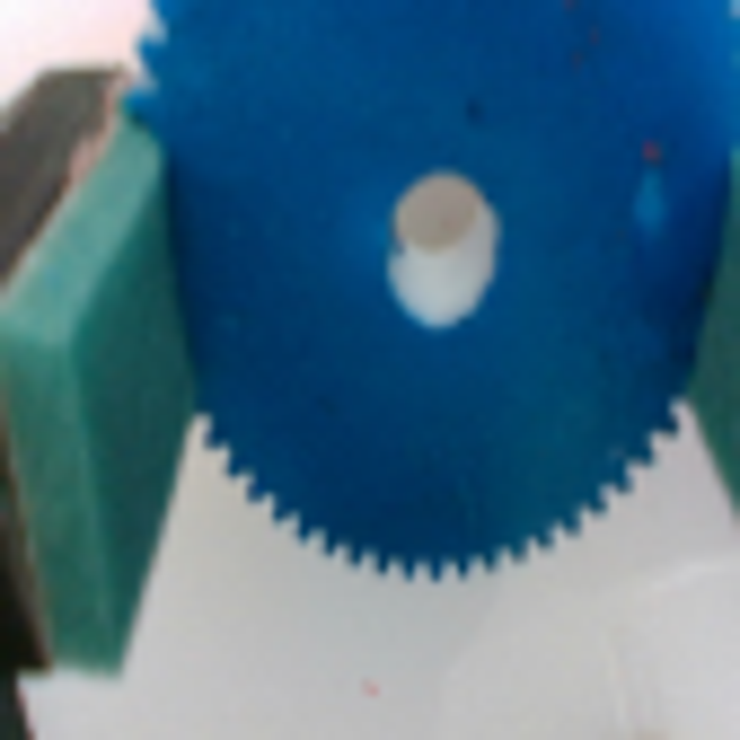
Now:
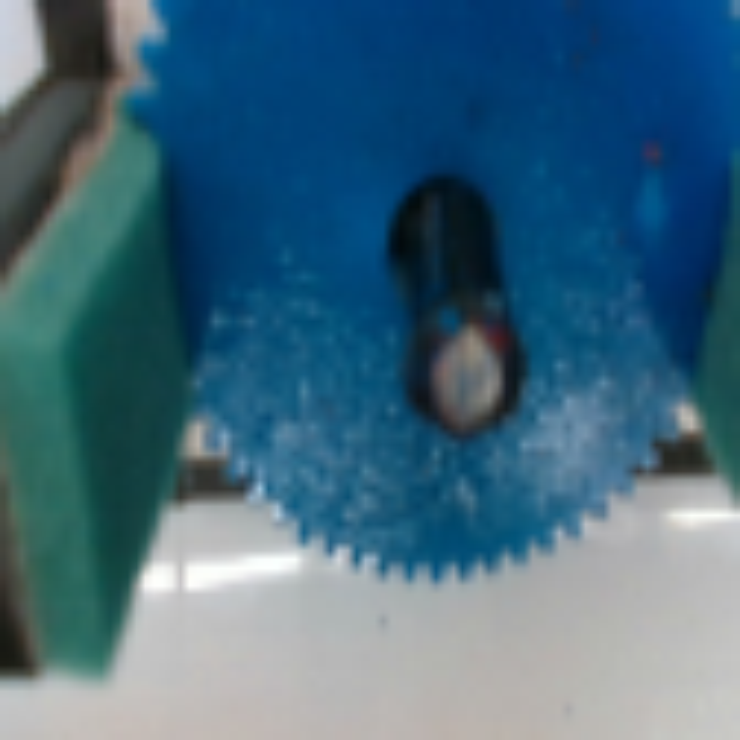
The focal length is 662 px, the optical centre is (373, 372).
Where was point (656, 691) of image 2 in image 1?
out of view
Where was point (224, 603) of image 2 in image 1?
out of view
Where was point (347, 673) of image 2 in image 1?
out of view
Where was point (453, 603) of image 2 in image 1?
out of view
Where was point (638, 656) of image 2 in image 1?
out of view
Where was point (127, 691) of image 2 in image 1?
out of view
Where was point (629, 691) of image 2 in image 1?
out of view
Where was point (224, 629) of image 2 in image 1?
out of view
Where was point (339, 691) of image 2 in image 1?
out of view
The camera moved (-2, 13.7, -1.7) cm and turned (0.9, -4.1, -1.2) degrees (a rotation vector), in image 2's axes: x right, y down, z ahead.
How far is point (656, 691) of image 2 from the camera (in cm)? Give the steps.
In image 1: out of view, so can't triangulate
Depth ≈ 42.3 cm
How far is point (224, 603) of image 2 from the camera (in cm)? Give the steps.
In image 1: out of view, so can't triangulate
Depth ≈ 42.3 cm
